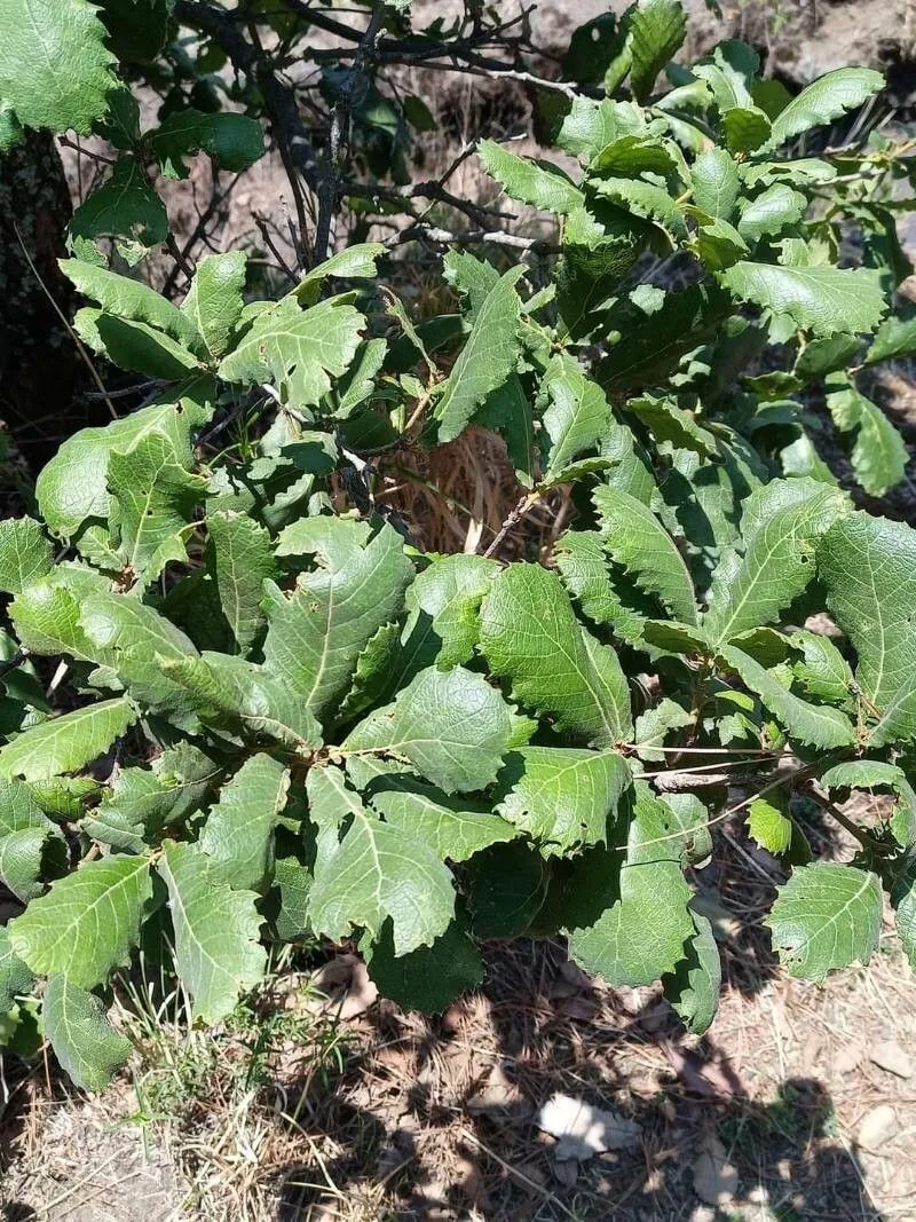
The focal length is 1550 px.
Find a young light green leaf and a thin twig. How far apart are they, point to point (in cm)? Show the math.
Young light green leaf: pixel (332, 605), depth ≈ 72.9 cm
Thin twig: pixel (69, 326), depth ≈ 104.2 cm
Offset across the image ≈ 27.7 cm
Depth offset = 104.2 - 72.9 = 31.3 cm
Straight-line distance = sqrt(offset across the image^2 + depth offset^2) = sqrt(27.7^2 + 31.3^2) = 41.8 cm
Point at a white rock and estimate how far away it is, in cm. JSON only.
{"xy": [585, 1128], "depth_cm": 114.3}
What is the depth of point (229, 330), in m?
0.80
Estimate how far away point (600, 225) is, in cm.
84.9
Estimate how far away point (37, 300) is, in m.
1.03
